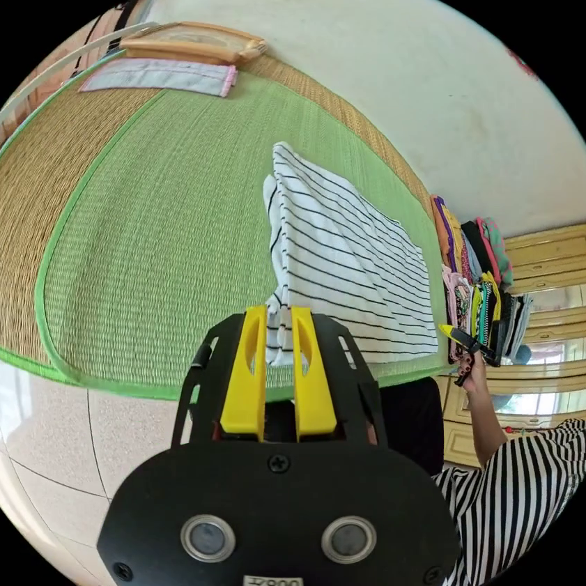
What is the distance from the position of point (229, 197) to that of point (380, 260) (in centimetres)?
45.0

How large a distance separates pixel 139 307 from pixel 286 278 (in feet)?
0.78

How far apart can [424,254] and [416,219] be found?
210 mm

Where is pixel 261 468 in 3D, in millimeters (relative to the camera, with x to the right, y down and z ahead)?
(-8, 49, 41)

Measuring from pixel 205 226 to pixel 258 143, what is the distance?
27.8 cm

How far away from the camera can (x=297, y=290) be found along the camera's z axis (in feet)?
1.13

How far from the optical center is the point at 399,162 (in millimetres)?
1025

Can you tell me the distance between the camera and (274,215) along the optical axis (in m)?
0.37

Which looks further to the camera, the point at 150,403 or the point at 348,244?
the point at 150,403

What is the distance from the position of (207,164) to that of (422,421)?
1067mm

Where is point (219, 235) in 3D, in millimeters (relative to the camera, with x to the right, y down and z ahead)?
(-123, -99, 313)

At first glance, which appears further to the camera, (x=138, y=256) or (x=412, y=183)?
(x=412, y=183)

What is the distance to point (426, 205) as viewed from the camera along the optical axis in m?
1.20

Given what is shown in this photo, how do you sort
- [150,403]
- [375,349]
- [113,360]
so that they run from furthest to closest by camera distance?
[150,403] > [375,349] > [113,360]

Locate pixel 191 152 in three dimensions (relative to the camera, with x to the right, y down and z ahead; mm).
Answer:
(-191, -286, 303)

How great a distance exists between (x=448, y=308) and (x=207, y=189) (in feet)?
4.73

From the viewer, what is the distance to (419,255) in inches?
31.95

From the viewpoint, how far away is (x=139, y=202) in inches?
9.38

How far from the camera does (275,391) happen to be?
0.30 meters

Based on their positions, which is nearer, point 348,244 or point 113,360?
point 113,360

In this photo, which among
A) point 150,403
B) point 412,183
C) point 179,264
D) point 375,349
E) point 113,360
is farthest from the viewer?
point 412,183

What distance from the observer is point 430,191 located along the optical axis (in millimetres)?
1333

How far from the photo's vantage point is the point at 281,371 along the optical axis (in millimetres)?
319
